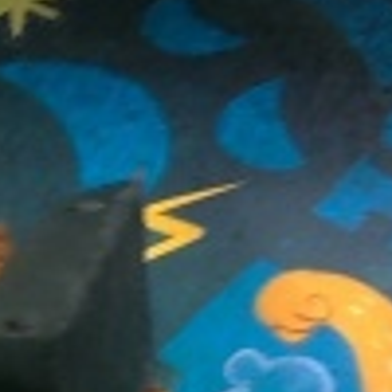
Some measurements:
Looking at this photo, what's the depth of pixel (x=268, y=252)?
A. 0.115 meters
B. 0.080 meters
A.

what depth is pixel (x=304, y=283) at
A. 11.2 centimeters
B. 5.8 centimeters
A.

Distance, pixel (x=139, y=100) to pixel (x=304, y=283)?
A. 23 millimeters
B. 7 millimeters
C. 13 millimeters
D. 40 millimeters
D.

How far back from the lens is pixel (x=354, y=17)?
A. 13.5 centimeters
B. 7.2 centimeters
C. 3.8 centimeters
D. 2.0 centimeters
A.

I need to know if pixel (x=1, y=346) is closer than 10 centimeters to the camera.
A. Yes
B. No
A.

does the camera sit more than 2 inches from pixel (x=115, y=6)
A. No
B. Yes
B.

